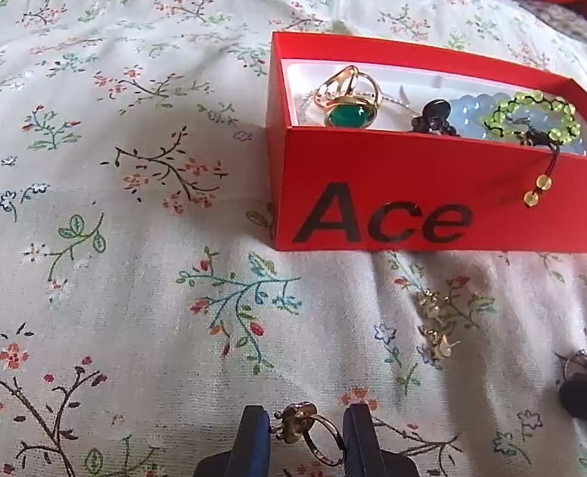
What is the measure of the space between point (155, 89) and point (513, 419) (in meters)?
0.249

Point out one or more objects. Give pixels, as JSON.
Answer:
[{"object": "bronze ring", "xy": [310, 432]}, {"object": "green-stone gold ring", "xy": [348, 96]}]

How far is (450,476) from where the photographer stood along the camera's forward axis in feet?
0.389

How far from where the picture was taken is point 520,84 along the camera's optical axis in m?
0.227

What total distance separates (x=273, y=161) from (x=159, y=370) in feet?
0.322

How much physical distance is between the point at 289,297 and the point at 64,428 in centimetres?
9.1

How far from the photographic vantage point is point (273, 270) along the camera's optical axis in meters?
0.171

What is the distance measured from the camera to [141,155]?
0.202 meters

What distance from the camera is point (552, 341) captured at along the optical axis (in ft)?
0.508

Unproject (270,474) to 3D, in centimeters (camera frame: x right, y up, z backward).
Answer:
(-0.7, -6.6, -11.3)

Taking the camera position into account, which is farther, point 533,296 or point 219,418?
point 533,296

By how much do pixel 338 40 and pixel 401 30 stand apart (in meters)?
0.269

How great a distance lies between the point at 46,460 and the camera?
0.106 metres

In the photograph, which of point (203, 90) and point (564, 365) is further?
point (203, 90)

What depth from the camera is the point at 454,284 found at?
17.7 centimetres

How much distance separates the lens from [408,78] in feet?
0.724

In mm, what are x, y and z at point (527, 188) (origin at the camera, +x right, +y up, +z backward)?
(95, 23, -165)

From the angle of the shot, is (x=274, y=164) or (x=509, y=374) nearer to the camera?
(x=509, y=374)
